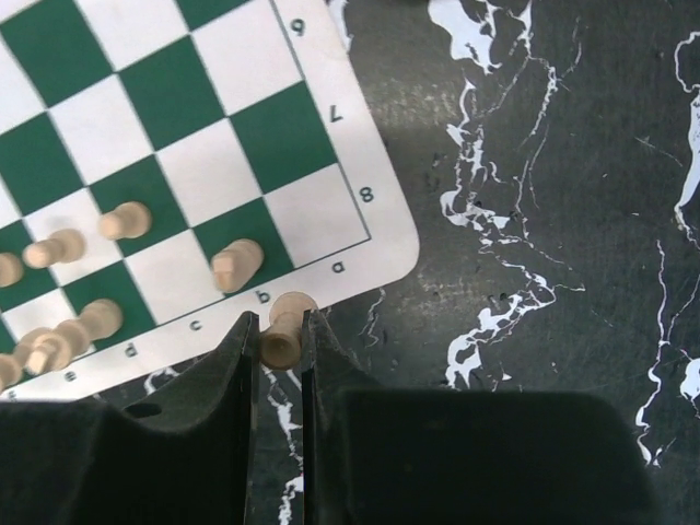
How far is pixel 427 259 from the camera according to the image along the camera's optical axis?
21.7cm

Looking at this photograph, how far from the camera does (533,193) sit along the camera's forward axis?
211 millimetres

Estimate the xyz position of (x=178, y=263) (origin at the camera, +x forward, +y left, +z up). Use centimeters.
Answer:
(21.5, 8.0, 0.0)

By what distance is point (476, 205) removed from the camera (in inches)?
8.34

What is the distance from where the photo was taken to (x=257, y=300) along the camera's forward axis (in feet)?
0.722

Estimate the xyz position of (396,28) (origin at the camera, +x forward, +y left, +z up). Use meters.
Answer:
(0.195, -0.018, 0.095)

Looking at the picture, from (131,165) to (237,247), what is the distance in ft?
0.208

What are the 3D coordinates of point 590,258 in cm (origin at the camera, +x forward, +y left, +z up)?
(21.8, -10.5, 0.2)

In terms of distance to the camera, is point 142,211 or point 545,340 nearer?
point 142,211

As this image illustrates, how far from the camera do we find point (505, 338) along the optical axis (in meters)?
0.227

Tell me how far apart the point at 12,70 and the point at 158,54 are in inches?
2.62

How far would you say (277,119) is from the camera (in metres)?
0.201

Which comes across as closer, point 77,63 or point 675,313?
point 77,63

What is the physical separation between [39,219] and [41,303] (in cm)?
4.2

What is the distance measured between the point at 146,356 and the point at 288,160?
11.9cm

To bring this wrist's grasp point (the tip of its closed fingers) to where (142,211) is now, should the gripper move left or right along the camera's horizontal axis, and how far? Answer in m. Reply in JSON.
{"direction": "left", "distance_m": 0.071}

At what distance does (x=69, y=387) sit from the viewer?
0.755 feet

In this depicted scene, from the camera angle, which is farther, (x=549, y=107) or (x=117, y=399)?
(x=117, y=399)

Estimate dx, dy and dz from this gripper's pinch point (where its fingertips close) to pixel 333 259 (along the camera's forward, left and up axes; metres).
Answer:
(0.068, -0.013, 0.020)

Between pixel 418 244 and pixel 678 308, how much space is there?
0.395 feet

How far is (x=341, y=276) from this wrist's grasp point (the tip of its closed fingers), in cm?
7.3

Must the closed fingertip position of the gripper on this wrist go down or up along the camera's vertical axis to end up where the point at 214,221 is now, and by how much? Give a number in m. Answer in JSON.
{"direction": "up", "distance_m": 0.038}

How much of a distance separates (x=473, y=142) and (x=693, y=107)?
0.088 meters

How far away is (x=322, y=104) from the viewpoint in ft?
0.656

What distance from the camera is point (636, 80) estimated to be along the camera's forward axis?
0.201m
